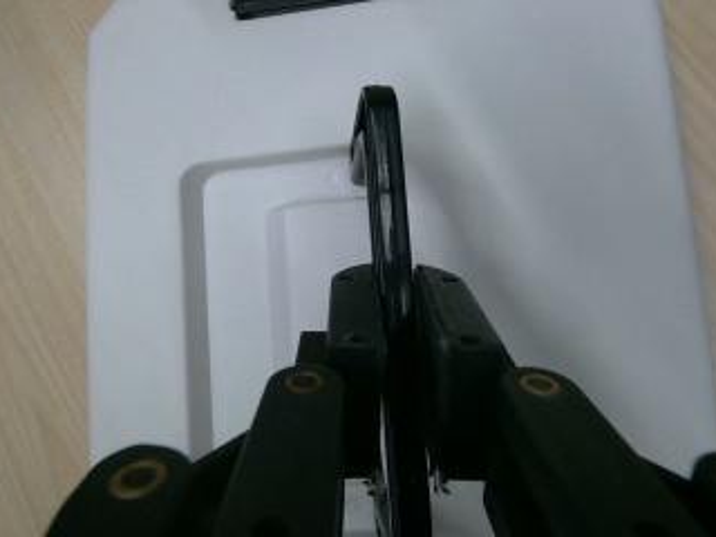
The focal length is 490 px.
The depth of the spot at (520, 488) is 2.4 in.
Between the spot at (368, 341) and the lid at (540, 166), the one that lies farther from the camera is the lid at (540, 166).
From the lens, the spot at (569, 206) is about 5.8 in away.
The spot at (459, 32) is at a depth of 5.8 in.
